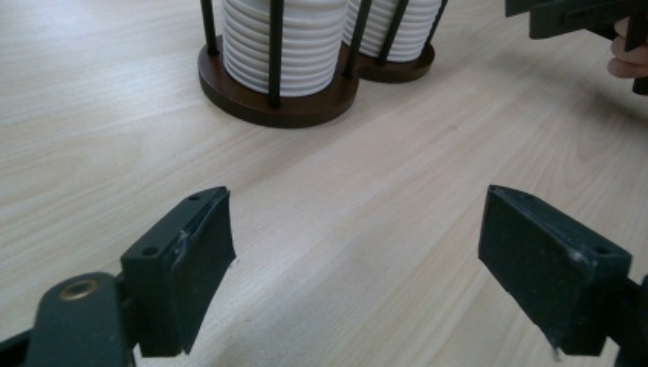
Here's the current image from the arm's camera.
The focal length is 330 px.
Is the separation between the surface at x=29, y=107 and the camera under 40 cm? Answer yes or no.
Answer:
yes
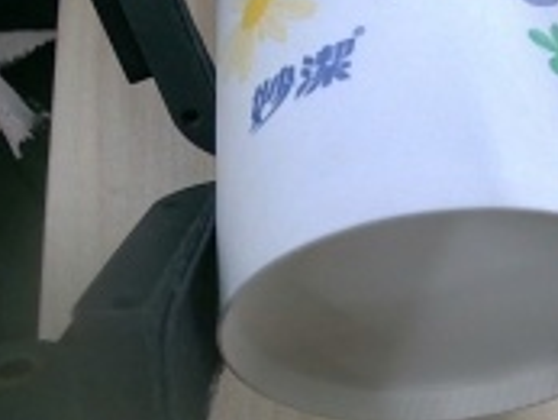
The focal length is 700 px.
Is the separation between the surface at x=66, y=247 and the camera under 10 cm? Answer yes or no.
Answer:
no
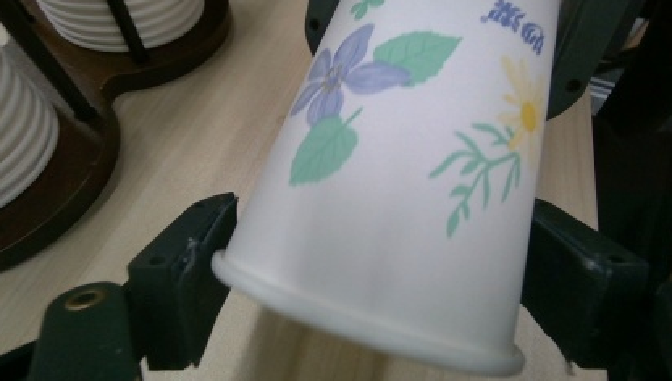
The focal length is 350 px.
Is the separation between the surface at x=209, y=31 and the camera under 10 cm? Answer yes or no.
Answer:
no
